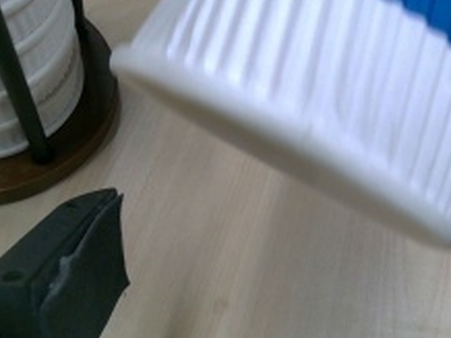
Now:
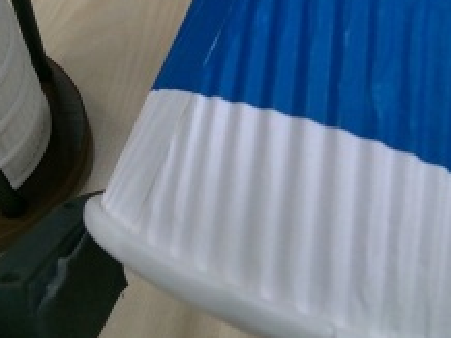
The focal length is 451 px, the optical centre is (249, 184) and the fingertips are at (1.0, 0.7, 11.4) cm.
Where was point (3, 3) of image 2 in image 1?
out of view
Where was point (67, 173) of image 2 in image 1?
[93, 131]
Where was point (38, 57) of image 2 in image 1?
[78, 13]
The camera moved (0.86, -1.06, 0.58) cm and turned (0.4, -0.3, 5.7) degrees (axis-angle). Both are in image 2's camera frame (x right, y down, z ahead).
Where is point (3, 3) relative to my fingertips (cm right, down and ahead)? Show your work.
Match in image 1: out of view, so can't triangulate
Depth by eye ≈ 13.5 cm
Right of the camera ≈ -7.5 cm
Down from the camera ≈ -5.5 cm
From the fingertips = (right, down, depth) - fingertips = (-7.5, -5.5, 13.5) - (1.0, 0.7, 11.4) = (-8.5, -6.2, 2.1) cm
Is that point where the fingertips would close? no
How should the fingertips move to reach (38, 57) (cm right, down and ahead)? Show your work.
Match in image 1: (78, 13)
Lens distortion: small
With the camera's turn undone = (78, 13) rotated by (-0.4, 0.3, -5.7) degrees = (65, 35)
Parallax in x = 65 - 38 = 27 px
Pixels from centre = 65 - 249 = -184 px
Depth = (focal length × move right - pixels from centre × move ahead) / parallax = (451 × 0.86 - (-184) × 0.58) / 27 = (387.86 - (-106.72)) / 27 = 494.58 / 27 = 18.3 cm
Right of the camera = (x - centre x) × depth / focal length = (38 - 249) × 18.3 / 451 = -8.6 cm
Down from the camera = (y - centre y) × depth / focal length = (57 - 184) × 18.3 / 451 = -5.2 cm
From the fingertips = (right, down, depth) - fingertips = (-8.6, -5.2, 18.3) - (1.0, 0.7, 11.4) = (-9.6, -5.9, 6.9) cm
Is that point where the fingertips would close? no
